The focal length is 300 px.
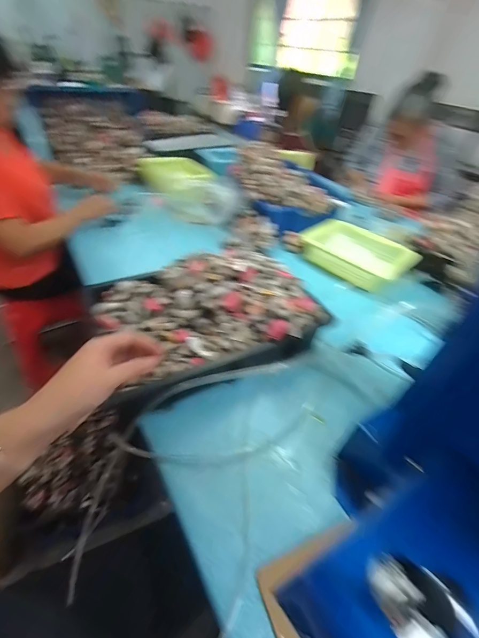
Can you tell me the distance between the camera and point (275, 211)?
0.975m

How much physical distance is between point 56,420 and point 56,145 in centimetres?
160.2

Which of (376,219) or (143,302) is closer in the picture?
(143,302)

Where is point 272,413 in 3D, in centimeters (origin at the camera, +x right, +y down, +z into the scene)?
(6.0, 17.2, 54.4)

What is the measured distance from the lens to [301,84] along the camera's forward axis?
174.7 cm

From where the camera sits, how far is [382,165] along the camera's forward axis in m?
1.558

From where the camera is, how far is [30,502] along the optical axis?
0.923m

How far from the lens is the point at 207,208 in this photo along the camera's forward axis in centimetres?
113.2

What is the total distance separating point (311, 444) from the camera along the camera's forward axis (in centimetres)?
50.5

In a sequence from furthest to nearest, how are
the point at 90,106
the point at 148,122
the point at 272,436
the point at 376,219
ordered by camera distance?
the point at 148,122 → the point at 90,106 → the point at 376,219 → the point at 272,436

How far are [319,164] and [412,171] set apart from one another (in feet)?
2.392

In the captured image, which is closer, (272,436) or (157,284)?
(272,436)

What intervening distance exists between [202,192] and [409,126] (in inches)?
41.45

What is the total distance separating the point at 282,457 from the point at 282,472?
0.080 ft

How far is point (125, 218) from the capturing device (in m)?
1.083

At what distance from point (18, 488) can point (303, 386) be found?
37.55 inches

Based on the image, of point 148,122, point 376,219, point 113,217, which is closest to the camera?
point 113,217

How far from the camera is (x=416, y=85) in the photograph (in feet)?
4.207

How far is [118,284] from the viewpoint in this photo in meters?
0.639

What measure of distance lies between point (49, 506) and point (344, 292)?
42.06 inches

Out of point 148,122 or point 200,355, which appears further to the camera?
point 148,122

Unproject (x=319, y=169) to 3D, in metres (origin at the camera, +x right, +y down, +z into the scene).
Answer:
(0.554, -1.032, 2.055)

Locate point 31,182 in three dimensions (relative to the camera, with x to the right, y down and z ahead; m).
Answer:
(-0.883, -0.581, 1.269)
